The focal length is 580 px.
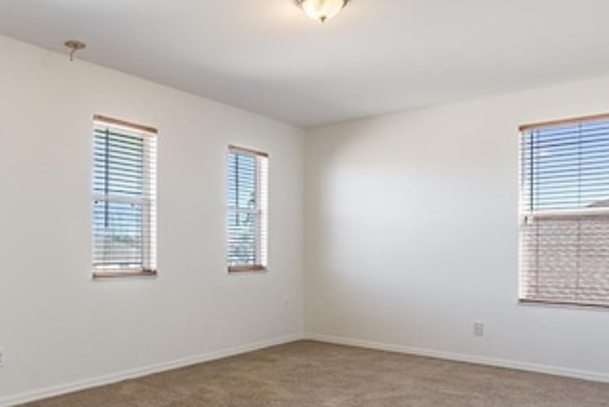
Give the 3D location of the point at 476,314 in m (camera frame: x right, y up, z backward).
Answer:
(1.58, -1.06, -5.62)

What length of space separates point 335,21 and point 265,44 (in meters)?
0.58

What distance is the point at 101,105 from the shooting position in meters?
4.50

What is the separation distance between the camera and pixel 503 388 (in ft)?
15.1

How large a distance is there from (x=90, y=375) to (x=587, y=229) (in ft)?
14.0

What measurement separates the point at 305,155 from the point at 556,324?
3.16 metres

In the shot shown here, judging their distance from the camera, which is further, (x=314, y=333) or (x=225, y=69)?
(x=314, y=333)

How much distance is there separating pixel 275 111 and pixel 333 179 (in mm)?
1080

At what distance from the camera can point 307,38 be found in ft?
13.4

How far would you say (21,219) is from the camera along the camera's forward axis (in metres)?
3.83

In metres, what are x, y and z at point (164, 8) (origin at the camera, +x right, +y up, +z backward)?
(-0.85, 1.16, -3.47)

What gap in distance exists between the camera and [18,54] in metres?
3.91

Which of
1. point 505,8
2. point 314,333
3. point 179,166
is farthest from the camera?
point 314,333

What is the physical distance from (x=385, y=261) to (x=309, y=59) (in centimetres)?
252

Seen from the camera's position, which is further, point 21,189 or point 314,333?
point 314,333

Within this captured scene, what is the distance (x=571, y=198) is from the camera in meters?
5.29

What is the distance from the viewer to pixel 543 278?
5.40 m

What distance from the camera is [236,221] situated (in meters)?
5.93

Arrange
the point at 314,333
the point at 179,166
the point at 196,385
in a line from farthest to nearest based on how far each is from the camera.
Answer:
the point at 314,333 > the point at 179,166 > the point at 196,385

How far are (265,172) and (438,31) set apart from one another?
276 centimetres

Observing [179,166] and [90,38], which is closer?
[90,38]

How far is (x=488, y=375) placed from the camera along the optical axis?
16.5 ft

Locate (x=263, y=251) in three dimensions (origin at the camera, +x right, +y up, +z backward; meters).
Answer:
(-0.47, -0.54, -6.25)
